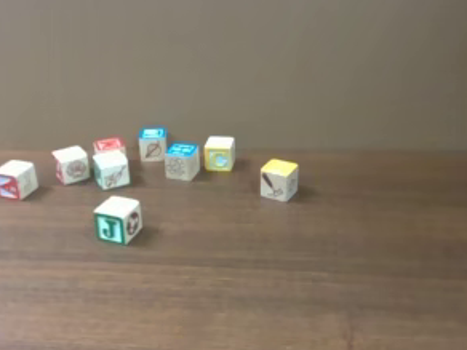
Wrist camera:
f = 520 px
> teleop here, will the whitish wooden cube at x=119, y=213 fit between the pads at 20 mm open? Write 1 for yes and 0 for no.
0
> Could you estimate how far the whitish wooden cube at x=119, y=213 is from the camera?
The whitish wooden cube at x=119, y=213 sits about 0.454 m away.
